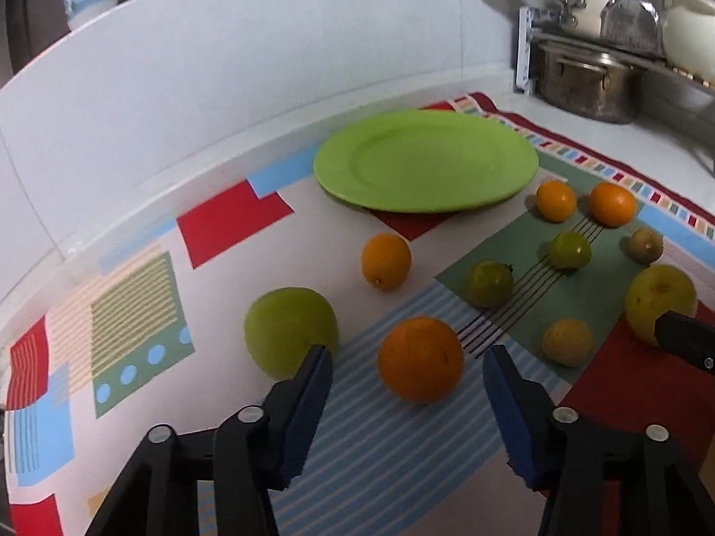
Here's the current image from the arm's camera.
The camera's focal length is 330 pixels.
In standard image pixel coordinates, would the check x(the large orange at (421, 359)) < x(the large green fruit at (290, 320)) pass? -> no
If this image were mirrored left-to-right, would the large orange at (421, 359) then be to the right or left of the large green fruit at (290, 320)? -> left
